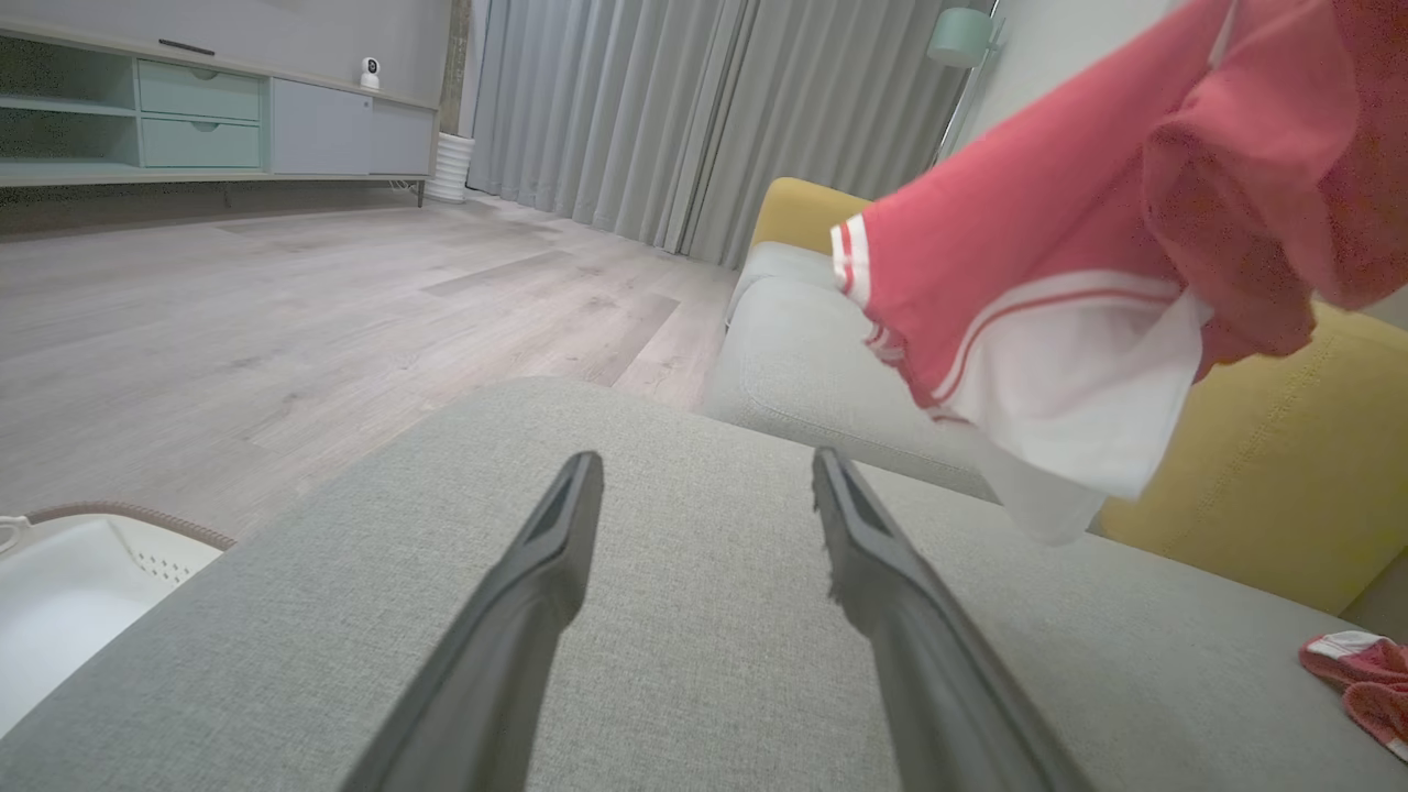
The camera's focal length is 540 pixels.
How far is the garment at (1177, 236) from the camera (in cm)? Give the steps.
Physical size ≈ 12.8 cm
Edge pixels: (1076, 77), (1251, 353)
Apparent size = sqrt((1251 - 1076)^2 + (353 - 77)^2) = 327 px
Depth = focal length * physical size / apparent size = 540 * 12.8 / 327 = 21.1 cm
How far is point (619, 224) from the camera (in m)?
3.839
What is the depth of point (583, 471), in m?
0.095
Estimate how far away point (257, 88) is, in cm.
173.6
